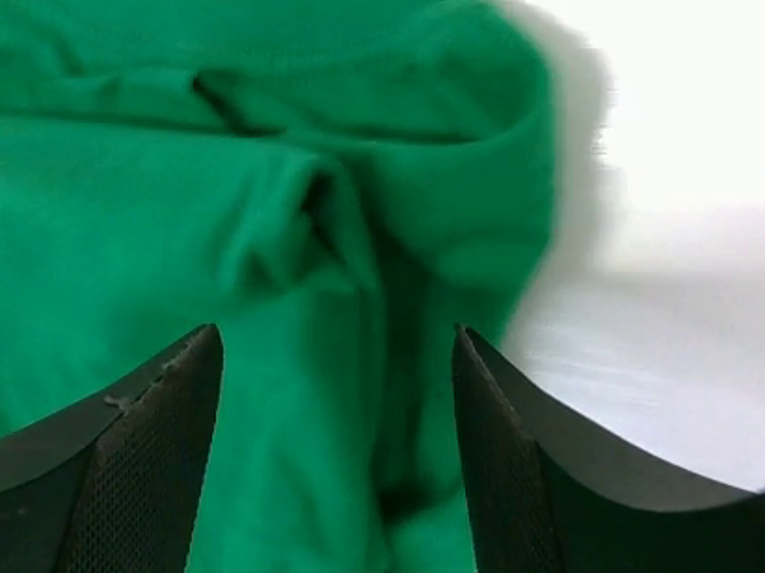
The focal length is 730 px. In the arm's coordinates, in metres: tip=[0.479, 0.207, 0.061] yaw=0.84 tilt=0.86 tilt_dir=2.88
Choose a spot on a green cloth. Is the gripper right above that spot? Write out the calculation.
Green cloth: pixel (105, 159)
Going straight down, the gripper lands at: (400, 315)
Offset right in the picture ~ -0.075 m
Offset up in the picture ~ 0.037 m
Picture right, in the arm's axes = (cos(yaw), sin(yaw)) = (cos(0.84), sin(0.84)) = (0.667, 0.745)
Picture up, in the arm's axes = (-sin(yaw), cos(yaw)) = (-0.745, 0.667)
Move = offset right * picture right + offset up * picture up = -0.075 * (0.667, 0.745) + 0.037 * (-0.745, 0.667) = (-0.078, -0.031) m
New position = tip + move = (0.479, 0.207) + (-0.078, -0.031) = (0.401, 0.176) m
Distance to move = sqrt((-0.078)**2 + (-0.031)**2) = 0.084 m
Lined up (within 0.02 m)? 0.084 >= 0.02, so no
